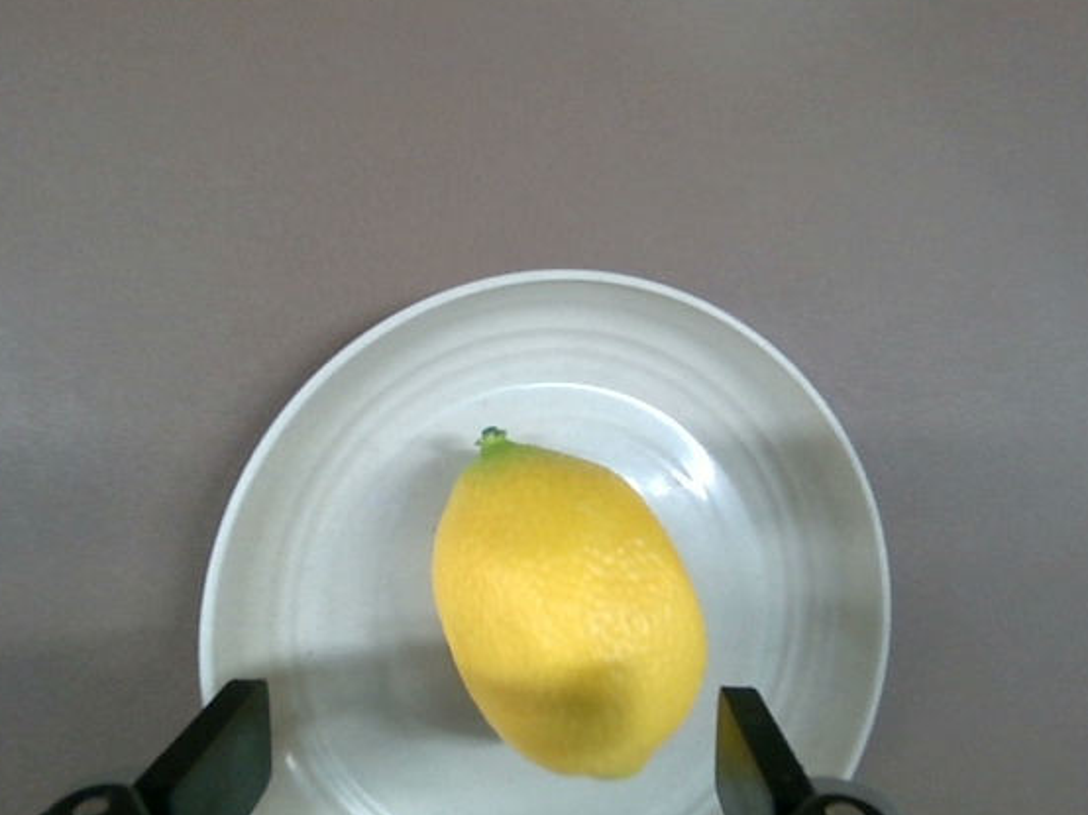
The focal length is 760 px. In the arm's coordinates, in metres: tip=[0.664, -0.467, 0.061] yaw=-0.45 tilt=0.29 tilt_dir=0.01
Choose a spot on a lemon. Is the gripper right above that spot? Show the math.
Lemon: pixel (568, 611)
Spot straight below the gripper: (483, 704)
Gap right in the image ≈ 0.016 m
Gap up in the image ≈ 0.023 m
Image right, in the arm's axes = (cos(yaw), sin(yaw)) = (cos(-0.45), sin(-0.45)) = (0.900, -0.435)
Image up, in the arm's axes = (-sin(yaw), cos(yaw)) = (0.435, 0.900)
Move = gap right * image right + gap up * image up = 0.016 * (0.900, -0.435) + 0.023 * (0.435, 0.900) = (0.024, 0.014) m
Target = tip + move = (0.664, -0.467) + (0.024, 0.014) = (0.688, -0.453) m
Length of the move = sqrt(0.024^2 + 0.014^2) = 0.028 m
Lined up (within 0.02 m)? 0.028 >= 0.02, so no
